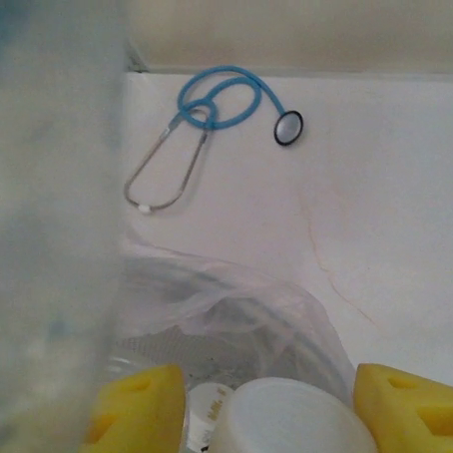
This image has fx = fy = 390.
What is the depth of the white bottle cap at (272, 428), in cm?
8.1
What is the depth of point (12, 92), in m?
0.532
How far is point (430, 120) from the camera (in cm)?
46.7
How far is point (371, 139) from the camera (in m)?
0.477
